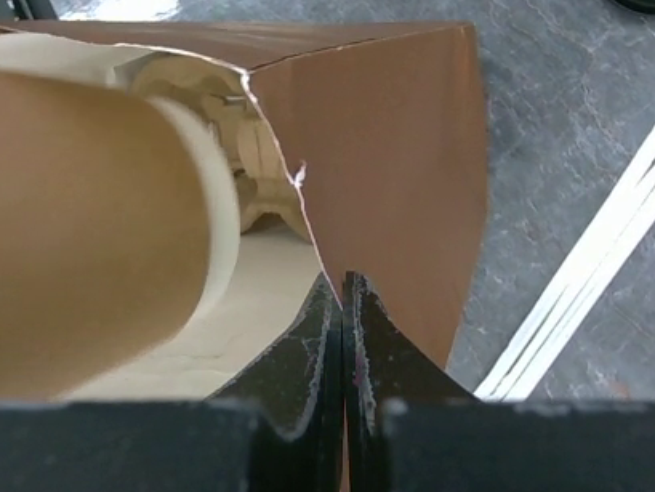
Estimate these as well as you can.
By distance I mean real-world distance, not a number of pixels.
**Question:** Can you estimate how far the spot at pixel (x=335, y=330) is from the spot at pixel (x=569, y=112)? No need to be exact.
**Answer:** 0.36 meters

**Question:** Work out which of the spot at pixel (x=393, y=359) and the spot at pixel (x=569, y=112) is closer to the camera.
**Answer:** The spot at pixel (x=393, y=359)

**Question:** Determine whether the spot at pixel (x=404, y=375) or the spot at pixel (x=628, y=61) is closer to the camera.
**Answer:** The spot at pixel (x=404, y=375)

